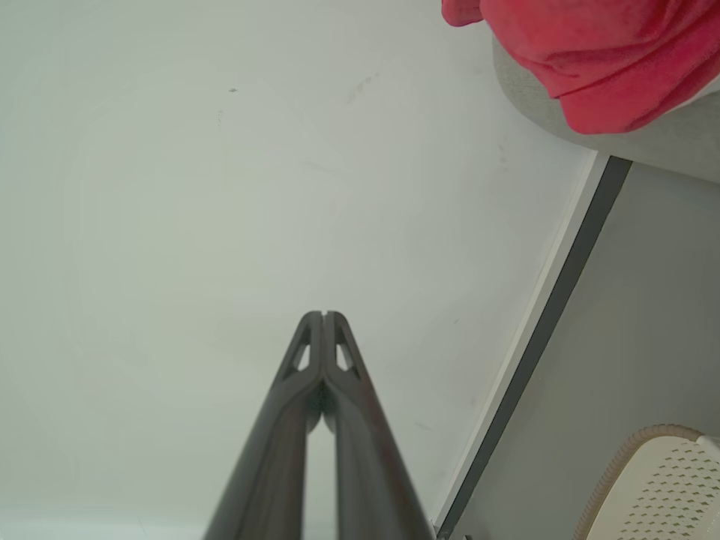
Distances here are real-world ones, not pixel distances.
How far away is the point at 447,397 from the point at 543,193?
431mm

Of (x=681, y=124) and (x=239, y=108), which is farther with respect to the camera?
(x=239, y=108)

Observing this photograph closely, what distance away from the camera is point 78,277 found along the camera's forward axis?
0.550 metres

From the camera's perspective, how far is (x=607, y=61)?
18.7 cm

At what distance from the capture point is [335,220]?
0.574 meters

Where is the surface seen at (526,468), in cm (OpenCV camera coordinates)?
(34.0, 40.7, 74.2)

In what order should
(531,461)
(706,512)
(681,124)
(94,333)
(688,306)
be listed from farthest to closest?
(531,461)
(94,333)
(688,306)
(706,512)
(681,124)

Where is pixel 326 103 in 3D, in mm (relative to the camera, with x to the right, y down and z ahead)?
(-47, -223, 506)

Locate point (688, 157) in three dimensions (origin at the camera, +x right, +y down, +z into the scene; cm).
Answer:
(19.2, -6.6, 22.7)

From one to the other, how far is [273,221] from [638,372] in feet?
1.921

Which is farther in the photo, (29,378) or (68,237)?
(29,378)

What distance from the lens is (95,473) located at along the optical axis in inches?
29.06

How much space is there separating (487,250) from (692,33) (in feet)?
1.607

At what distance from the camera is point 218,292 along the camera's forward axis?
0.597m

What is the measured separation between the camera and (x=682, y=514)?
40.5 centimetres

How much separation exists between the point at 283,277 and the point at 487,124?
0.381m

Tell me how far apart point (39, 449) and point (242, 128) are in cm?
81.4

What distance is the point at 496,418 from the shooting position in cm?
80.6

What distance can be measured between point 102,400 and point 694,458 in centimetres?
90.9

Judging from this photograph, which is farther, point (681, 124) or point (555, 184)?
point (555, 184)

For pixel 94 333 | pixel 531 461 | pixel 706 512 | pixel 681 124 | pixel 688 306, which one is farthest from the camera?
pixel 531 461

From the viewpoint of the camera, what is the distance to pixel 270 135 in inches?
20.10

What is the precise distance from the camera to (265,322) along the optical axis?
0.632 meters
